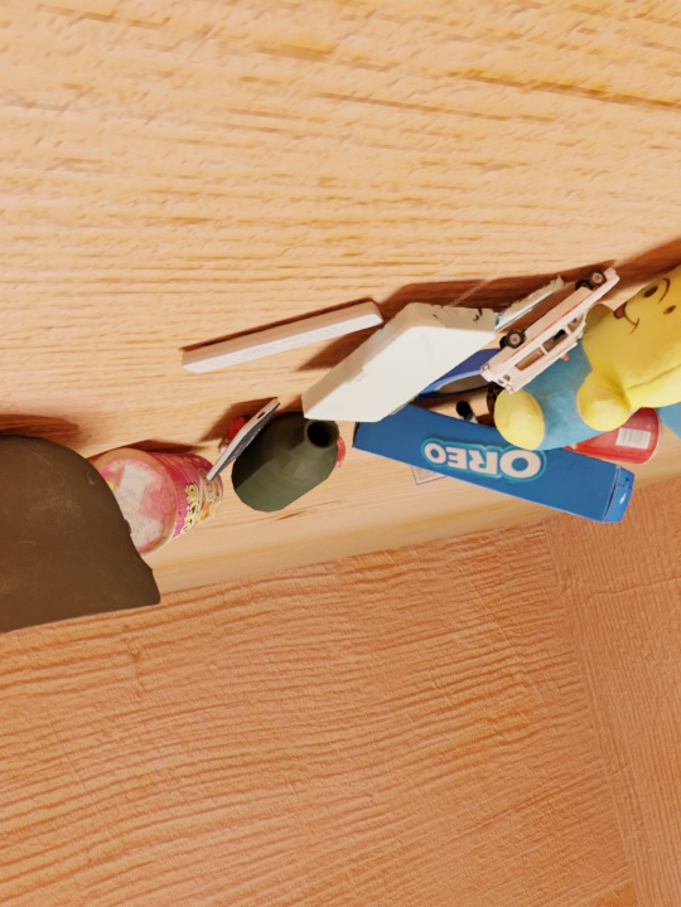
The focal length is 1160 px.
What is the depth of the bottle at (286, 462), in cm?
106.0
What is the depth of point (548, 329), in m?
0.783
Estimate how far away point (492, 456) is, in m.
1.060
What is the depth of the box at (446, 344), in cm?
83.7
